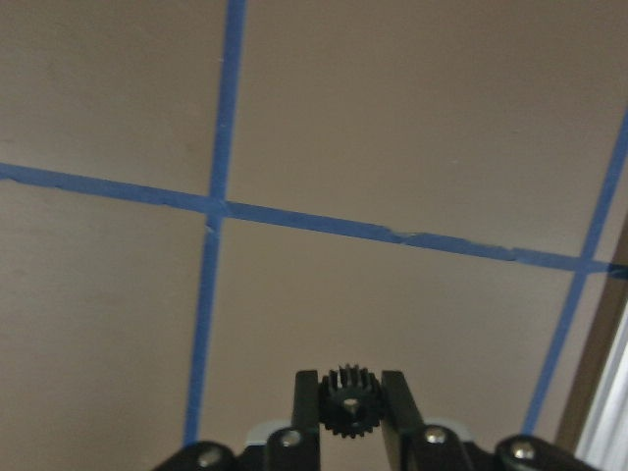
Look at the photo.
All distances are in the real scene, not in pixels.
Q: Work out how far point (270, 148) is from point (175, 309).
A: approximately 117 millimetres
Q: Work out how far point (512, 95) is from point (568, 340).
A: approximately 172 millimetres
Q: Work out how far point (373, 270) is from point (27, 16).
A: approximately 237 millimetres
